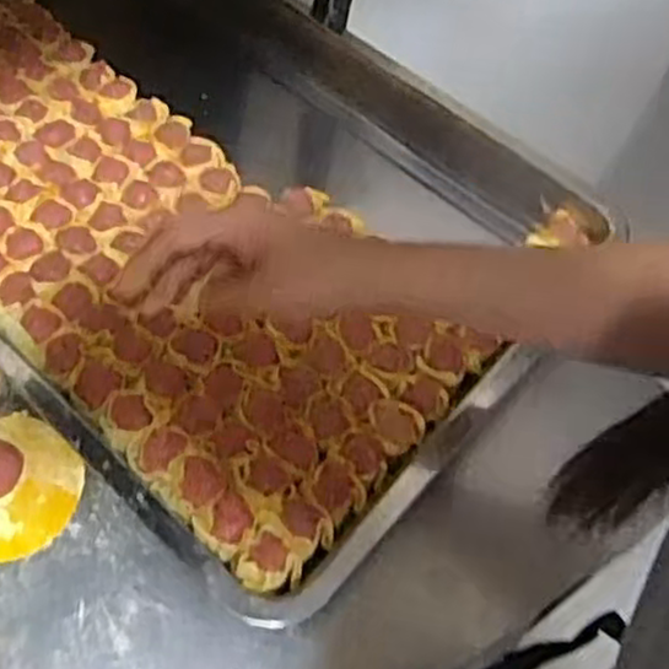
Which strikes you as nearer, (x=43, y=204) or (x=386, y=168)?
(x=43, y=204)

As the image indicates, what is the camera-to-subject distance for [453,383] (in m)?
0.588

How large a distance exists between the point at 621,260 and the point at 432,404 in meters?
0.165

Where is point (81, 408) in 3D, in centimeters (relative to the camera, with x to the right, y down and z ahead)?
(-15.2, 4.2, 53.5)

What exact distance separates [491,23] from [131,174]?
75.6cm

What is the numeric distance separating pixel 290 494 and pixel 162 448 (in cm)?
7.7

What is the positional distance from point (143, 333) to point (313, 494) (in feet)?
0.471

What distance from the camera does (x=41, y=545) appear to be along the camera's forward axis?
519 mm

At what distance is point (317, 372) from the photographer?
22.43 inches

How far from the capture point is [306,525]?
521 millimetres

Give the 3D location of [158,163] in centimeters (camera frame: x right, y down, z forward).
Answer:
(-13.0, -12.6, 63.6)

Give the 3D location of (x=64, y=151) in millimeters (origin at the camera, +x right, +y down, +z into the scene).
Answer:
(-199, -134, 626)

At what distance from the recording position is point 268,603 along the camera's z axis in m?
0.487

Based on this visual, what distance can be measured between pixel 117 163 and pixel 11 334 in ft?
0.501

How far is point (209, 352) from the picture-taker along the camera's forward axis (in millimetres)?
561

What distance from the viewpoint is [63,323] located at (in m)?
0.555

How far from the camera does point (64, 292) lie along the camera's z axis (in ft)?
1.855

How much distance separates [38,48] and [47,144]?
10.4 cm

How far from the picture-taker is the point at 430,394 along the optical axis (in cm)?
58.0
